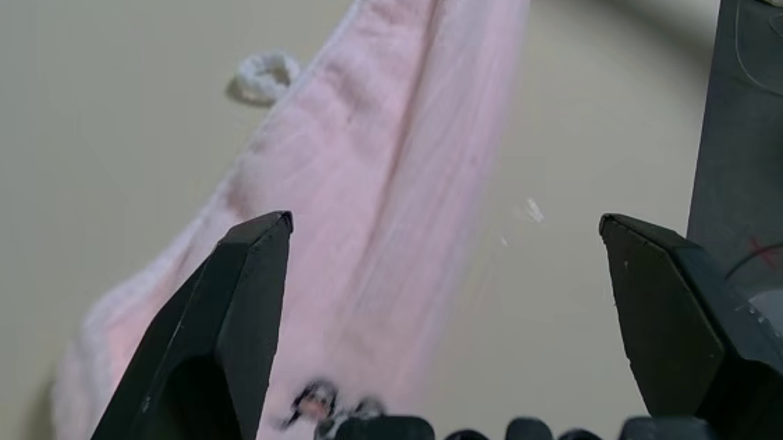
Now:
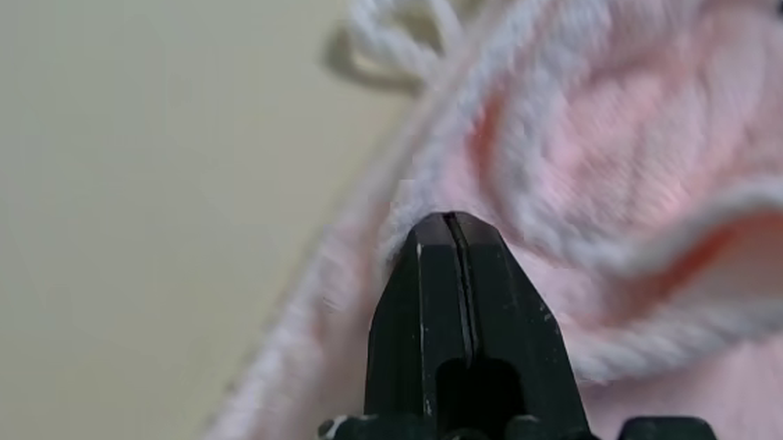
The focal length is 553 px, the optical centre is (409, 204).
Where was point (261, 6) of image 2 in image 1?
[189, 68]
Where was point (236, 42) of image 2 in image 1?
[176, 86]
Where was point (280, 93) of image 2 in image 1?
[202, 108]
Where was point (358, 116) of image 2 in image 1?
[244, 115]
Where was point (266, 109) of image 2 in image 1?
[194, 115]
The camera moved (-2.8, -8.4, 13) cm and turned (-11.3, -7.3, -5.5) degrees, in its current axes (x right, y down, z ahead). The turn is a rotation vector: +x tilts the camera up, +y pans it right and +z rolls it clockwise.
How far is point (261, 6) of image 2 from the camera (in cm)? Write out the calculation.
Same point in image 1: (189, 68)
Lens distortion: small
With the camera's turn undone = (189, 68) rotated by (11.3, 7.3, 5.5) degrees = (274, -65)
Disparity in y = -65 - 6 = -71 px
Pixels from centre = -65 - 204 = -269 px
Depth = (focal length · move down - pixels from centre · move ahead) / disparity = (553 · (-8.4) - (-269) · 13) / (-71) = (-4645.2 - (-3497)) / (-71) = -1148.2 / (-71) = 16.2 cm
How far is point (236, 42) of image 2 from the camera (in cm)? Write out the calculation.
Same point in image 1: (176, 86)
Lens distortion: small
With the camera's turn undone = (176, 86) rotated by (11.3, 7.3, 5.5) degrees = (260, -46)
Disparity in y = -46 - 42 = -88 px
Pixels from centre = -46 - 204 = -250 px
Depth = (focal length · move down - pixels from centre · move ahead) / disparity = (553 · (-8.4) - (-250) · 13) / (-88) = (-4645.2 - (-3250)) / (-88) = -1395.2 / (-88) = 15.9 cm
